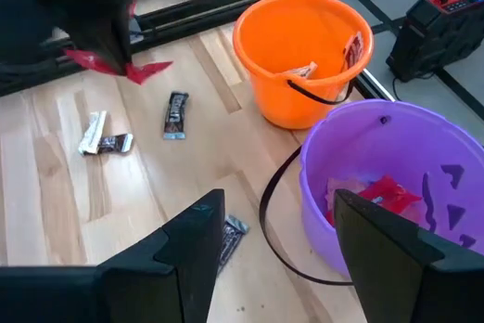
Current distance from fingertips to the purple bucket @ (x=399, y=193)?
1. 31.1 cm 2. 65.8 cm
1
Alignment to the orange bucket @ (x=301, y=54), two components please: lateral and vertical.
1. 5.5 cm right; 3.7 cm down 2. 5.5 cm left; 3.7 cm up 3. 5.5 cm left; 3.7 cm down 4. 5.5 cm right; 3.7 cm up
4
How far is the orange bucket @ (x=301, y=54) beyond where the jaws currently end, along the gripper axis?
1. 23.0 cm 2. 38.9 cm 3. 13.6 cm 4. 65.9 cm
2
